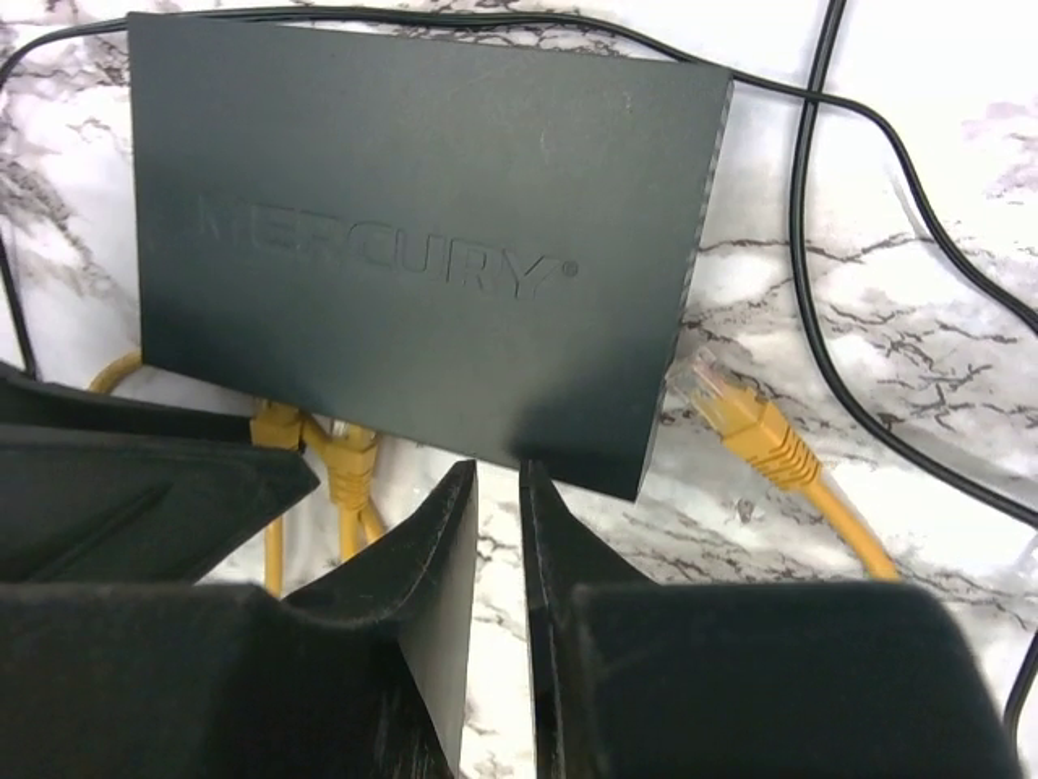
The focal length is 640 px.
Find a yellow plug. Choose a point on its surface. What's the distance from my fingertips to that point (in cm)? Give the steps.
Where the fingertips would meet: at (497, 477), depth ≈ 14.9 cm
Yellow plug: at (751, 426), depth ≈ 14.8 cm
Ahead = object depth - fingertip depth = 14.8 - 14.9 = -0.1 cm
Right of the fingertips ≈ 5.9 cm
Down from the fingertips ≈ -1.2 cm
Straight-line distance = √(ahead² + right² + down²) = √((-0.1)² + 5.9² + (-1.2)²) = 6.0 cm
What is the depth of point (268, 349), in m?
0.180
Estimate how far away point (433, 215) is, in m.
0.154
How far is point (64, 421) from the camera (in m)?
0.187
